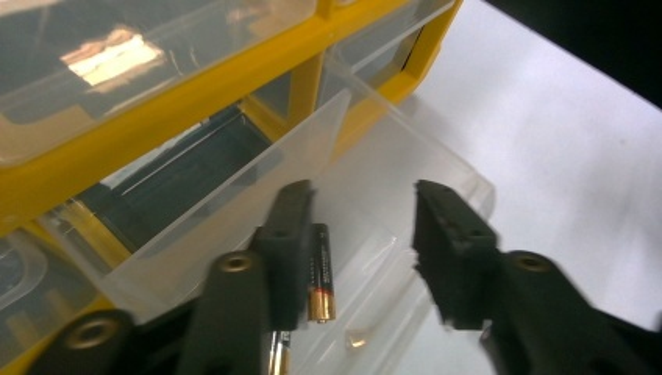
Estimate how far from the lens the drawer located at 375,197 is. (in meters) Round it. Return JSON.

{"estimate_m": 0.24}

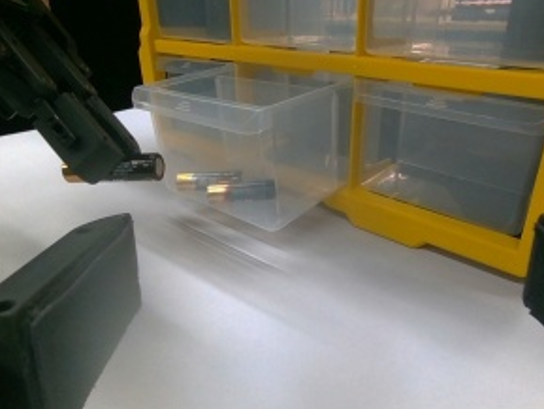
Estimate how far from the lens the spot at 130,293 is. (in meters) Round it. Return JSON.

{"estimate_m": 0.09}

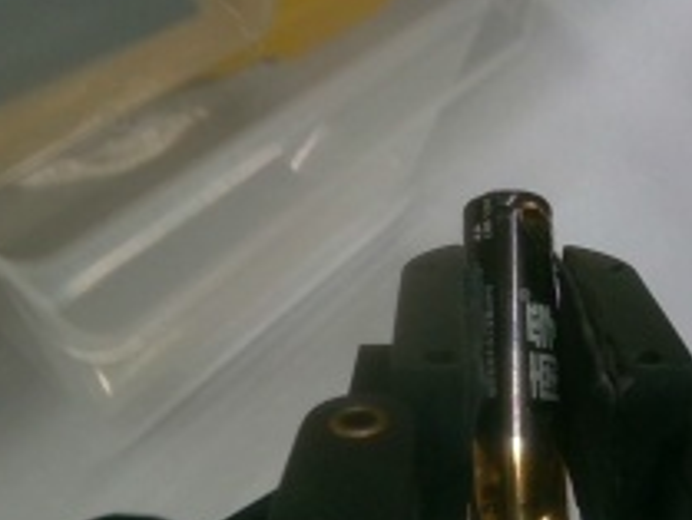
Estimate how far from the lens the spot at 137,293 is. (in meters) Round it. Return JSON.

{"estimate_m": 0.11}

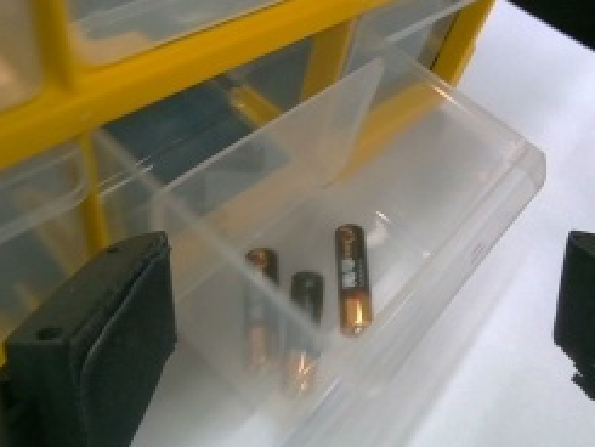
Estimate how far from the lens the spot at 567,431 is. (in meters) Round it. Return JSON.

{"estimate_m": 0.24}

